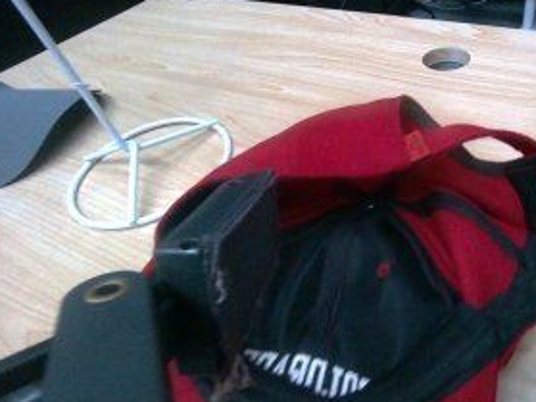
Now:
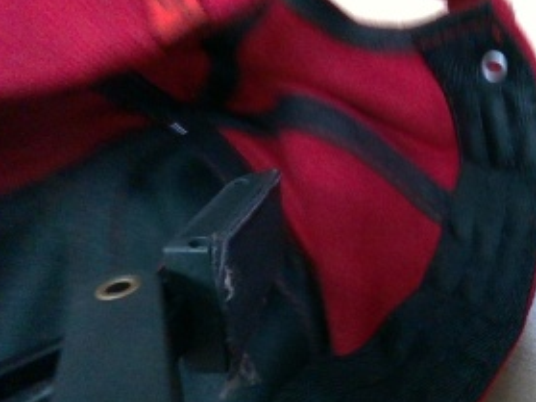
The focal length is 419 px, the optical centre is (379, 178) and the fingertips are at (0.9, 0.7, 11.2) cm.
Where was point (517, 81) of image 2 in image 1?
out of view
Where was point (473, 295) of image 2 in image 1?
[533, 292]
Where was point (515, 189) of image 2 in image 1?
out of view
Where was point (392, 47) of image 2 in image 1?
[493, 173]
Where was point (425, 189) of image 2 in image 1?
[510, 245]
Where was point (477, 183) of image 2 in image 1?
out of view
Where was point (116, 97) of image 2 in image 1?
[336, 188]
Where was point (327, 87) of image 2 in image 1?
[460, 190]
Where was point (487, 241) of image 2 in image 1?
out of view
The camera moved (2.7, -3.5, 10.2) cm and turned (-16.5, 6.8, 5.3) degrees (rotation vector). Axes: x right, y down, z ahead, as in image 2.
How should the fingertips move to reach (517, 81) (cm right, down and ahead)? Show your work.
Match in image 1: out of view, so can't triangulate
Depth ≈ 9.9 cm
Right of the camera = (x - centre x) * depth / focal length = (517 - 379) * 9.9 / 419 = 3.3 cm
Down from the camera = (y - centre y) * depth / focal length = (81 - 178) * 9.9 / 419 = -2.3 cm
From the fingertips = (right, down, depth) - fingertips = (3.3, -2.3, 9.9) - (0.9, 0.7, 11.2) = (2.4, -3.0, -1.3) cm
If I closed now, would that point be between the fingertips? no
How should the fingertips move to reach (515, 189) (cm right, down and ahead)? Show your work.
Match in image 1: out of view, so can't triangulate
Depth ≈ 10.4 cm
Right of the camera = (x - centre x) * depth / focal length = (515 - 379) * 10.4 / 419 = 3.4 cm
Down from the camera = (y - centre y) * depth / focal length = (189 - 178) * 10.4 / 419 = 0.3 cm
From the fingertips = (right, down, depth) - fingertips = (3.4, 0.3, 10.4) - (0.9, 0.7, 11.2) = (2.5, -0.4, -0.8) cm
If I closed now, would that point be between the fingertips? maybe
